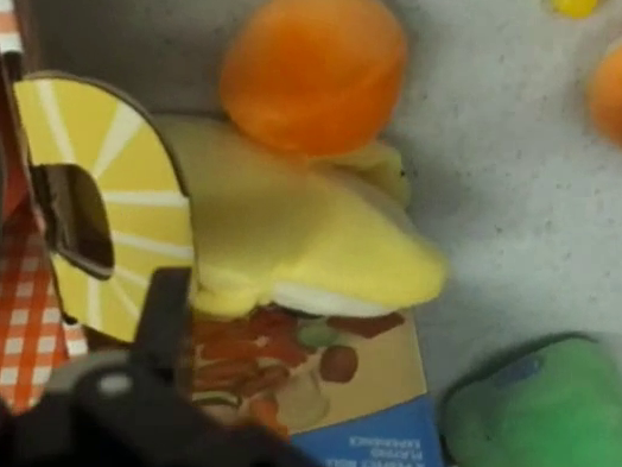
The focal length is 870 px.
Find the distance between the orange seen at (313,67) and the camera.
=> That's 10.1 in.
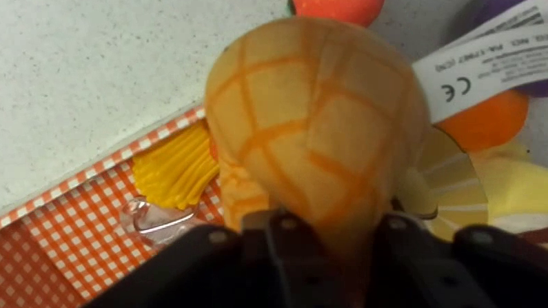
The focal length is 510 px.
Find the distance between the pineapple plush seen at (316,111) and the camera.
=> That's 5.4 in.
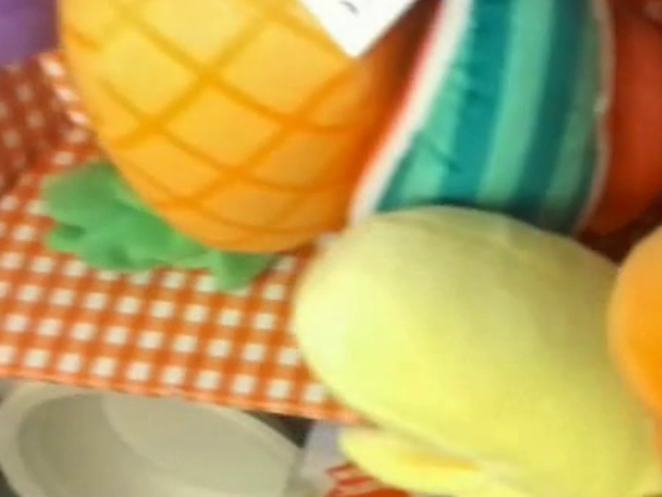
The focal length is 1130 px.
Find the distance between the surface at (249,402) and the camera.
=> That's 12.6 in.
